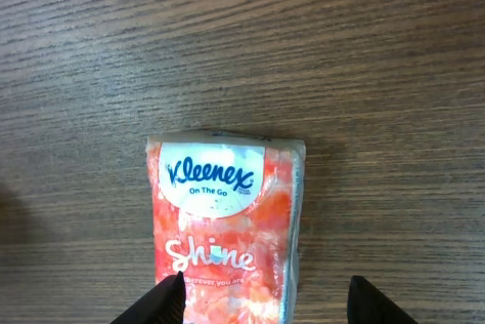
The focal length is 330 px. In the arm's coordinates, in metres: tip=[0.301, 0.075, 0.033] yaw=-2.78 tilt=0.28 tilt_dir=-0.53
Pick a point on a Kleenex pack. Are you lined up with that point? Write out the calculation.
Kleenex pack: at (223, 232)
Where the gripper would land: (275, 260)
Offset right in the image ≈ -0.018 m
Offset up in the image ≈ 0.009 m
Image right, in the arm's axes = (cos(yaw), sin(yaw)) = (cos(-2.78), sin(-2.78)) = (-0.935, -0.354)
Image up, in the arm's axes = (-sin(yaw), cos(yaw)) = (0.354, -0.935)
Move = offset right × image right + offset up × image up = -0.018 × (-0.935, -0.354) + 0.009 × (0.354, -0.935) = (0.020, -0.002) m
Target = tip + move = (0.301, 0.075) + (0.020, -0.002) = (0.321, 0.073) m
Length of the move = √(0.020² + (-0.002)²) = 0.02010 m
Lined up (within 0.02 m)? 0.02010 ≥ 0.02, so no
